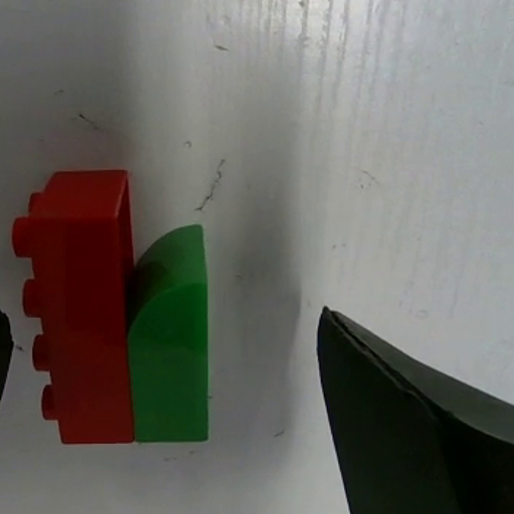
Judging by the image, how wide do you think the long green lego is? Tell me briefly.
Approximately 2 cm.
What depth would a depth sensor at the camera report for the long green lego? Answer in a sentence.
That's 13 cm.
